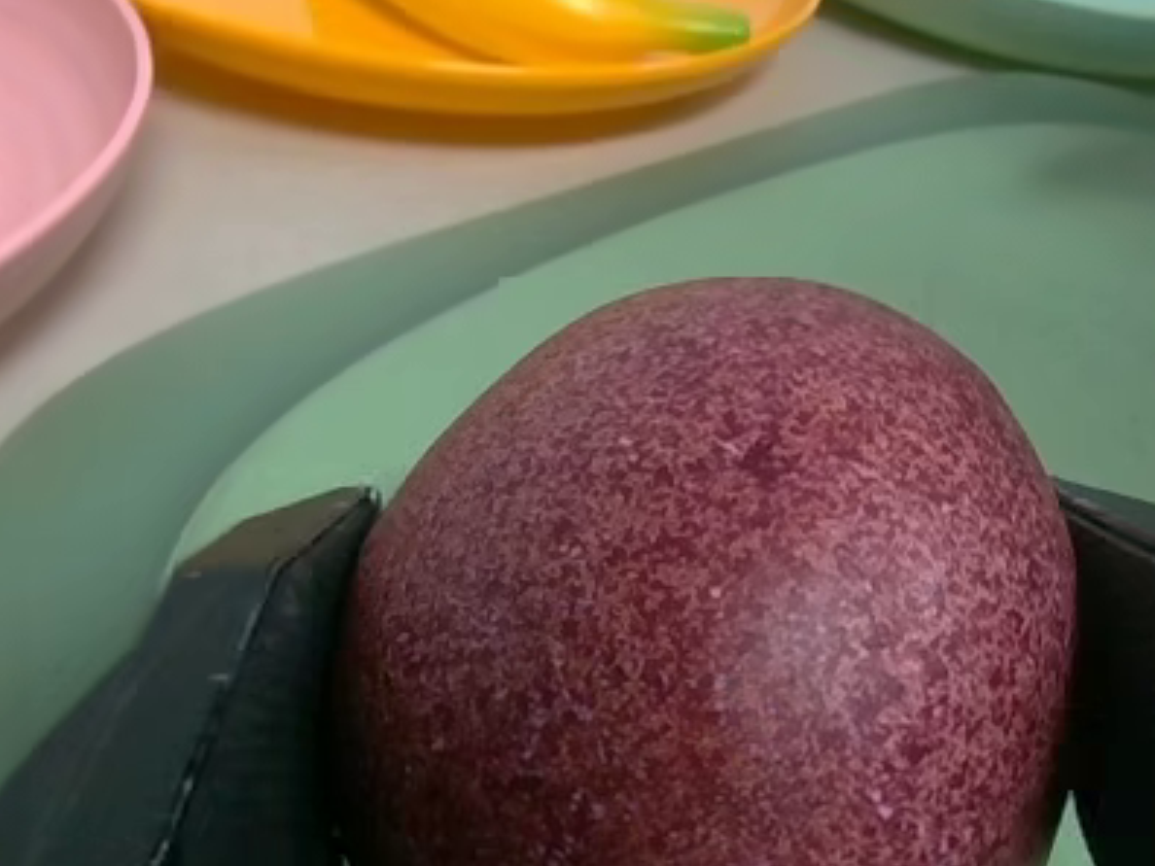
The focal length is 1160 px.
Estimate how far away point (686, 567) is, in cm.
7.1
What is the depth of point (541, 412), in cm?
8.2
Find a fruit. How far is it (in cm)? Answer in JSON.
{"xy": [704, 657], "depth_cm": 6.9}
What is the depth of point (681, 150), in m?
0.246
